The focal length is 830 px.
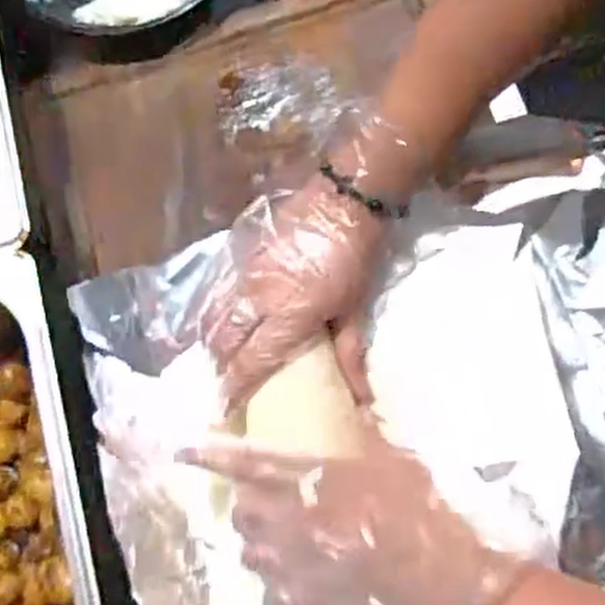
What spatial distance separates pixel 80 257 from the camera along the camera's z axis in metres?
0.51

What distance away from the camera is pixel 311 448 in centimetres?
51.1

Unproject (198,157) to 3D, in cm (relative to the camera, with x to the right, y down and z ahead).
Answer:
(-6.9, -9.8, 54.8)

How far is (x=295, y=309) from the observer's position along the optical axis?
0.46 meters

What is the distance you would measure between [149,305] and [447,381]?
188mm

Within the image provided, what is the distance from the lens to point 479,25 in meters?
0.42

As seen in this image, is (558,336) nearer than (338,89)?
Yes

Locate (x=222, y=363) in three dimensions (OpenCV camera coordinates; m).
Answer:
(-0.046, 0.034, 0.479)

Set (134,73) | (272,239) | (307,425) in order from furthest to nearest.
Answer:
(134,73) > (307,425) > (272,239)

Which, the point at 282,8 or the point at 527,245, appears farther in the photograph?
the point at 282,8

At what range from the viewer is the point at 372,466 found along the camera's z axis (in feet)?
1.39

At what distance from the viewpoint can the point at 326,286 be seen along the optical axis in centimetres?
46.5

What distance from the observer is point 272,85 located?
55.3cm

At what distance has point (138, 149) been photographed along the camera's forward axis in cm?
54.7

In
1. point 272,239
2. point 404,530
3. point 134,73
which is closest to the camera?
point 404,530

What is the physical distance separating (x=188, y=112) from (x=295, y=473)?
0.26 metres

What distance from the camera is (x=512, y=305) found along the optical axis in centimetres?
50.5

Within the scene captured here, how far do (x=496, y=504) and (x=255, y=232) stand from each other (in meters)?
0.20

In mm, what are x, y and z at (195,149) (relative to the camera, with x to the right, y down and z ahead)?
(-72, -103, 550)

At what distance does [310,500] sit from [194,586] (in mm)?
115

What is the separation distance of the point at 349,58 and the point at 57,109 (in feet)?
0.66

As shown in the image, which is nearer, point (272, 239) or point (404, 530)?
point (404, 530)

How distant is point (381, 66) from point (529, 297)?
7.21 inches
